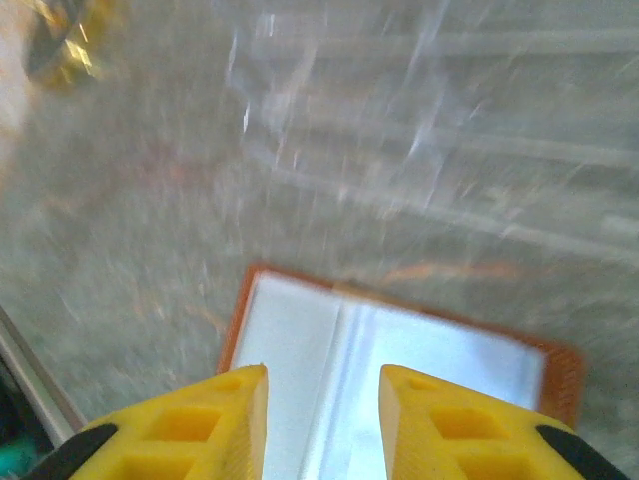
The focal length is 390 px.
Okay, the surface at (238, 236) versus the open holder at pixel (439, 361): which one's closer to the camera?
Answer: The open holder at pixel (439, 361).
How much distance separates the camera from the surface at (65, 416) in mm? A rough figure will do.
Answer: 288 mm.
Which is the closer of the two, the surface at (449, 126) or the surface at (128, 459)?
Answer: The surface at (128, 459).
which one closer to camera, the surface at (206, 322) or the surface at (456, 201)?
Answer: The surface at (456, 201).
Along the viewing direction, how far away is the surface at (213, 158) in mm? A rough figure will do.
Answer: 264 mm.
